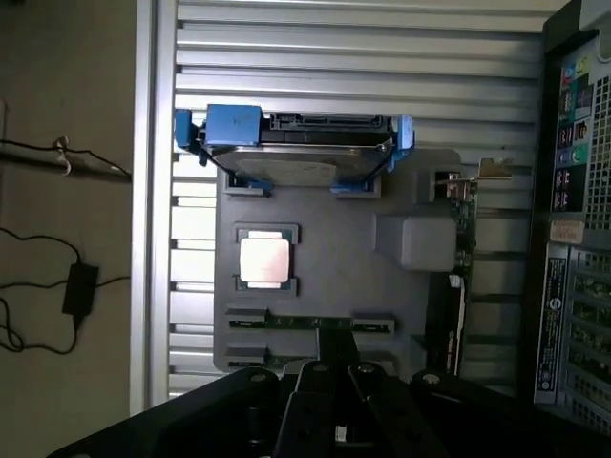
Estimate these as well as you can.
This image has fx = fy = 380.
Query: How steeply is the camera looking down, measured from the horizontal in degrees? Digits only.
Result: 88
